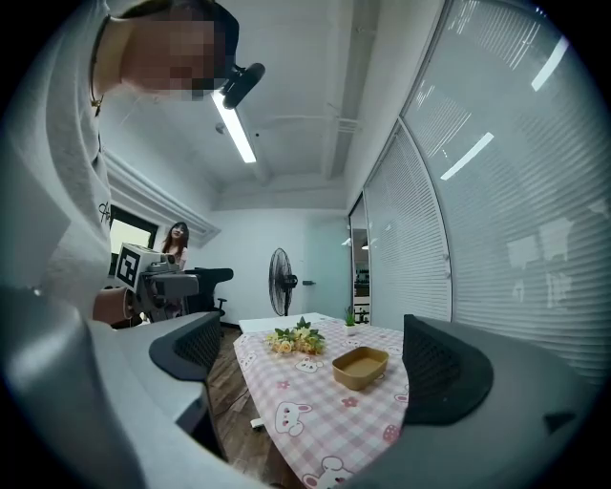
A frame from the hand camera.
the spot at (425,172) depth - 0.739 m
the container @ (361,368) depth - 0.345 m
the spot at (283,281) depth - 1.640 m
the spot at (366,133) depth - 1.631 m
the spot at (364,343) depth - 0.528 m
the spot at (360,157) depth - 1.963 m
